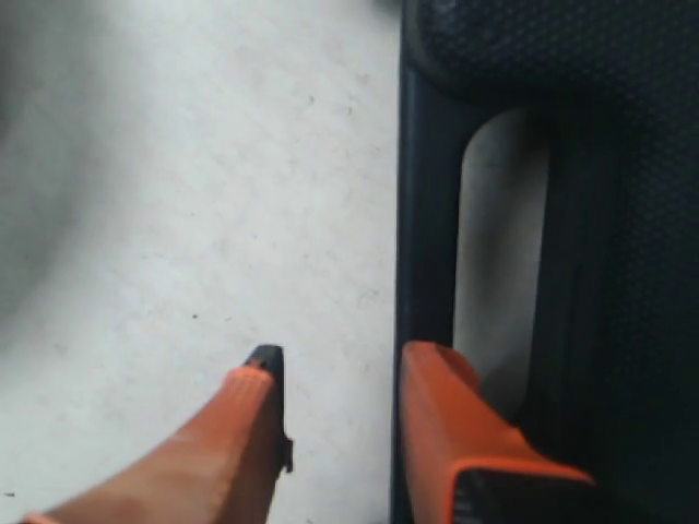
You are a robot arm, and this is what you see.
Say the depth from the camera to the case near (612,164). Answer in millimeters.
97 millimeters
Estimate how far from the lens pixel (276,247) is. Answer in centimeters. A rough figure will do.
15 centimeters
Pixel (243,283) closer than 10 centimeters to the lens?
no
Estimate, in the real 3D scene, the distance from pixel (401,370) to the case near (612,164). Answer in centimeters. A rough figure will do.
6 centimeters
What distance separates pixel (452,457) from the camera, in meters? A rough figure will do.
0.08 meters
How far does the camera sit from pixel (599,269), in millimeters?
105 millimeters
